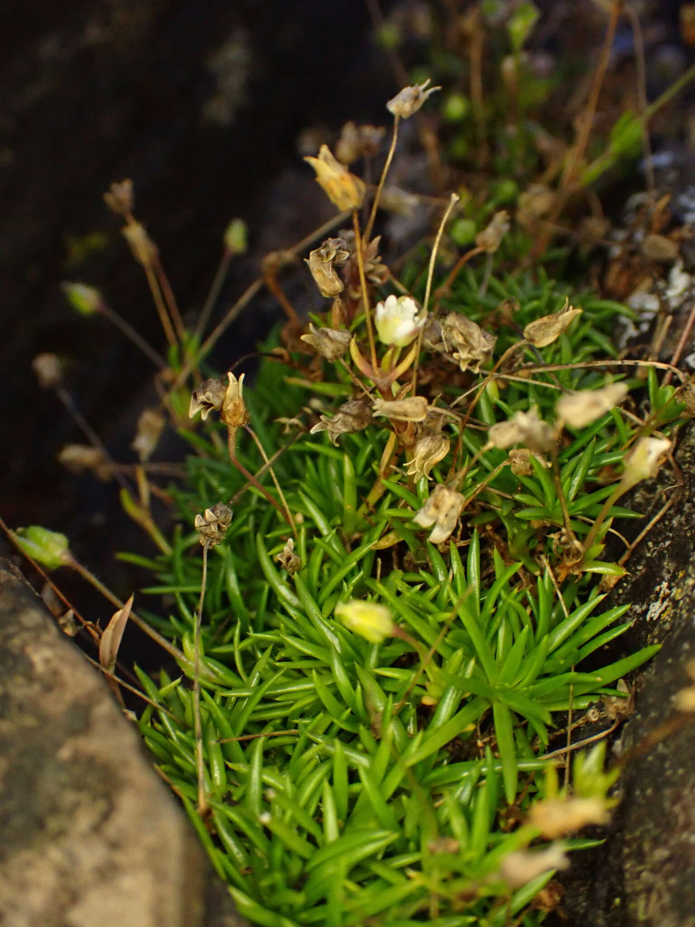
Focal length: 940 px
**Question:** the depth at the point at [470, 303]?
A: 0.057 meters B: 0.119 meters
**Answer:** B

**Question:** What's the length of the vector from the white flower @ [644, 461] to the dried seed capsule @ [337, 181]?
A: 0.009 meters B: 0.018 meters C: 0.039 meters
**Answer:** C

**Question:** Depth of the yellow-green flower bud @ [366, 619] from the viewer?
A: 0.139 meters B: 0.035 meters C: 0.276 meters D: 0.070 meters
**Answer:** D

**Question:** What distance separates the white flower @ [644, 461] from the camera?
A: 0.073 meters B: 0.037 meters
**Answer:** A

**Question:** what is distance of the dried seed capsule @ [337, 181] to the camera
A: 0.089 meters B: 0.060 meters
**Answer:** A

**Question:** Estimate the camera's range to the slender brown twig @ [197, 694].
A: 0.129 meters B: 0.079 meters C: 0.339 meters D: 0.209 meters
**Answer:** B

